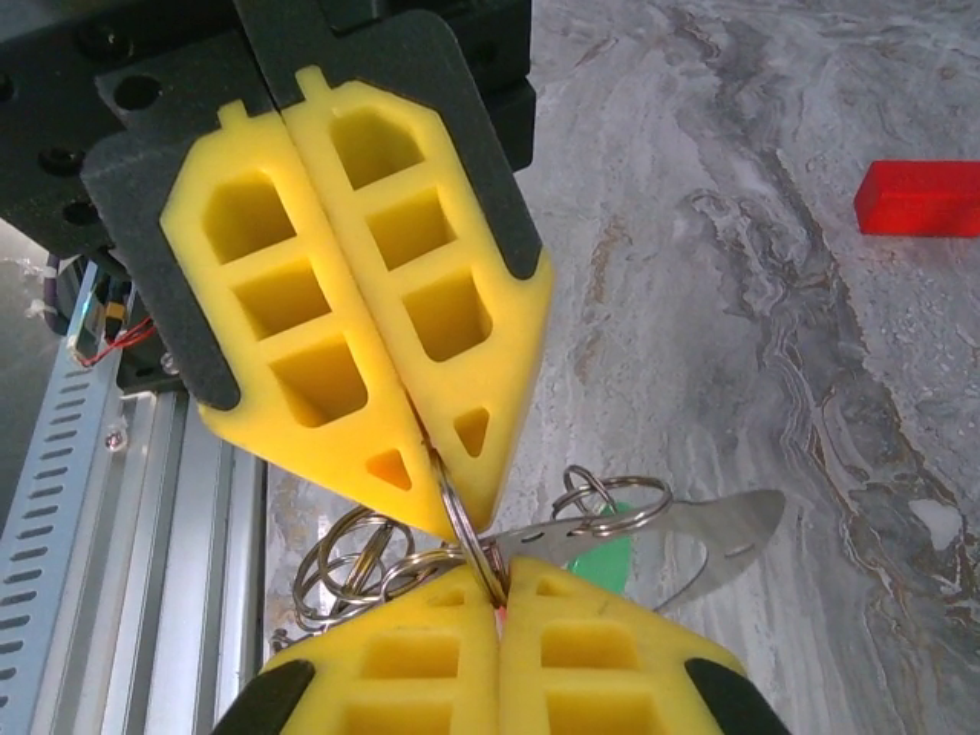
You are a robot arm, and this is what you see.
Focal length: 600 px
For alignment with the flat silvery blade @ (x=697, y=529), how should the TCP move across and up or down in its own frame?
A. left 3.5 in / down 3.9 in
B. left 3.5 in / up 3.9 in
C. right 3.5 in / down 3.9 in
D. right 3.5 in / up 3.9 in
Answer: C
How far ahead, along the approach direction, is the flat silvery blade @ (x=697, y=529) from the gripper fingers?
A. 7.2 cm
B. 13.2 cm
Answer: B
